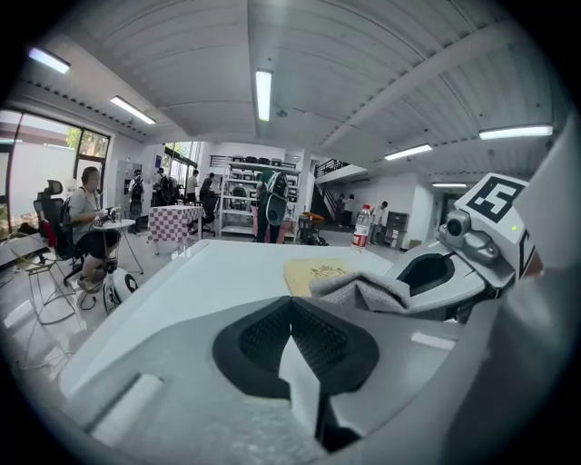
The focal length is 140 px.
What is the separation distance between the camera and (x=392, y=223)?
460.6cm

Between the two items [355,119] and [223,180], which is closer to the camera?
[355,119]

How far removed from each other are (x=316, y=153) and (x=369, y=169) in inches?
82.96

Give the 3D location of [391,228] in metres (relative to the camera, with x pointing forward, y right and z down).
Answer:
(4.646, 3.974, -0.062)

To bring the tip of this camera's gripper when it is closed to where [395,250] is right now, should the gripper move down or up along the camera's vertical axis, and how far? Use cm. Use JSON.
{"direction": "down", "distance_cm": 68.3}

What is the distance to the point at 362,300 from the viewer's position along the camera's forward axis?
94 millimetres

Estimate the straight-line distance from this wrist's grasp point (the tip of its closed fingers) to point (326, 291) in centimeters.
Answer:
2.3

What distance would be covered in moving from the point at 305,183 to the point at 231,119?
268.7 cm

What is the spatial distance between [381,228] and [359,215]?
5.192m

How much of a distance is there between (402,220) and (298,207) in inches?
156.27

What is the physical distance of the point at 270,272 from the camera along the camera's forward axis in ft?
1.234

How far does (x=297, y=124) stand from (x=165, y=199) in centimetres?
494.6

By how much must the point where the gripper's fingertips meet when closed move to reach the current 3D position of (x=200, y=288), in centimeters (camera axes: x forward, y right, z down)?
(14.2, -20.2, 7.3)

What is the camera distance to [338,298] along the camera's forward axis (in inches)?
3.94

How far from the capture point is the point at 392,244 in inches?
176.00

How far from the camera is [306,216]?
4090 millimetres

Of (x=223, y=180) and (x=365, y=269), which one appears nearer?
(x=365, y=269)

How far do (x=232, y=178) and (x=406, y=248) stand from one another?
6.280 metres

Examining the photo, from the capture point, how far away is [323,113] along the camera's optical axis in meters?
2.299

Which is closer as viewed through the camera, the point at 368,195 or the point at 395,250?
the point at 395,250

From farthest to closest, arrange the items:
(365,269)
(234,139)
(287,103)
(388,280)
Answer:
(234,139)
(287,103)
(365,269)
(388,280)

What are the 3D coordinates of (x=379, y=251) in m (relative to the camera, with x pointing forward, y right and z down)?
(3.867, 2.812, 0.670)

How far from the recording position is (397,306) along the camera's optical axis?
0.074 m

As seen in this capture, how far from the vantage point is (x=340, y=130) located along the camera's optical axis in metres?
2.737

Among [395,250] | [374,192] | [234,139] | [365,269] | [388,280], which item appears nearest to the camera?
[388,280]

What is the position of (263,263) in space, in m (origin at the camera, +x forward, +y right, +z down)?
(0.427, -0.085, 0.109)

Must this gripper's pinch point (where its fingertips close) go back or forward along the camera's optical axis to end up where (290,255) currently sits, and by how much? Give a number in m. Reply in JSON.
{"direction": "forward", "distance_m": 0.409}
